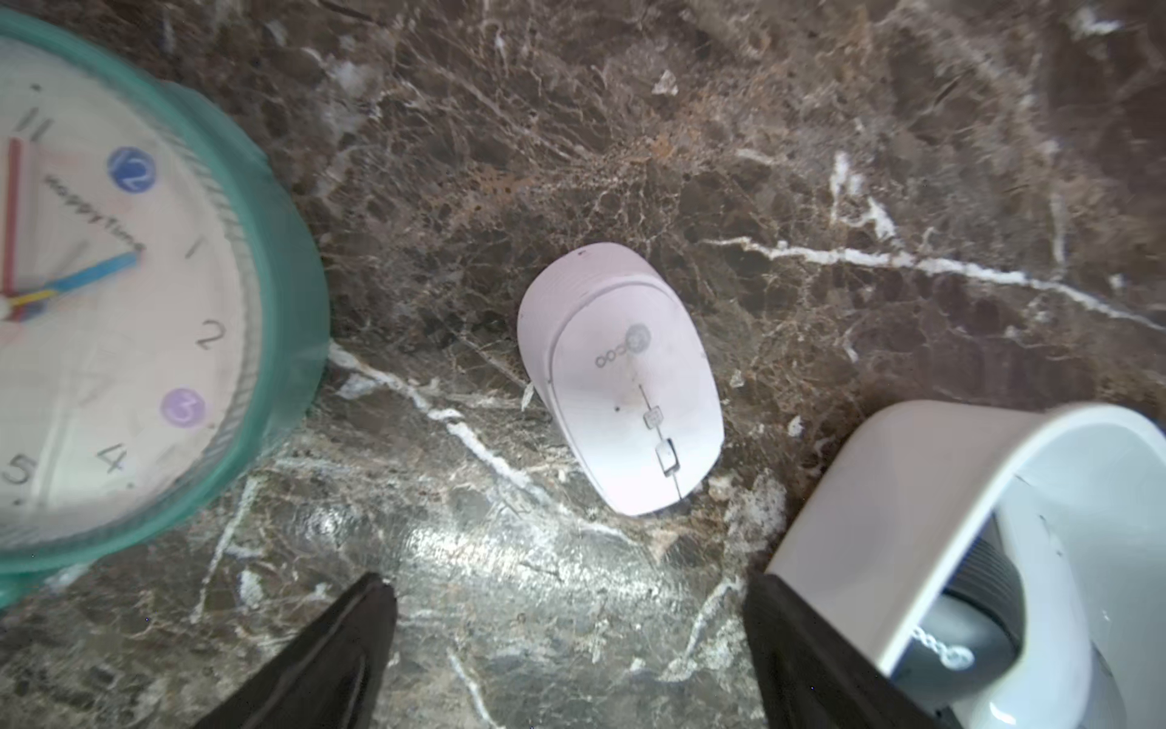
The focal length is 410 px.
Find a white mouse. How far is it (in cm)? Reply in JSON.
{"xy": [609, 340], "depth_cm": 13.1}
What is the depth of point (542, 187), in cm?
15.2
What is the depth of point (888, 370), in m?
0.19
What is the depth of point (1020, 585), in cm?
14.5
